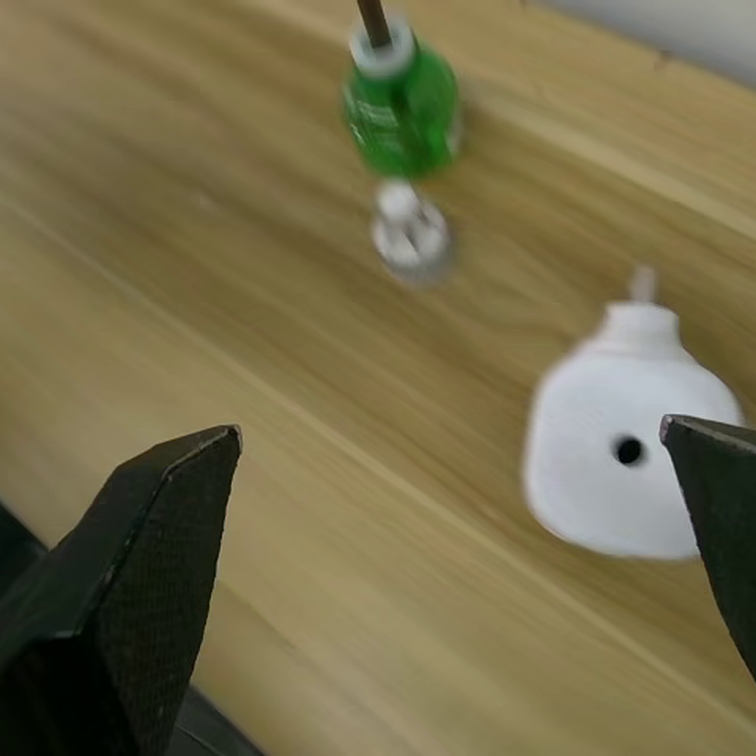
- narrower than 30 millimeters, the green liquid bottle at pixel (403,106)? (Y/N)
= N.
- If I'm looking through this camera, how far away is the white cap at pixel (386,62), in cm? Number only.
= 19.6
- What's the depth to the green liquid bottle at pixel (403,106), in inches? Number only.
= 8.1
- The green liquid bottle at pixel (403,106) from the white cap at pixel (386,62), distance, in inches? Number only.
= 0.6
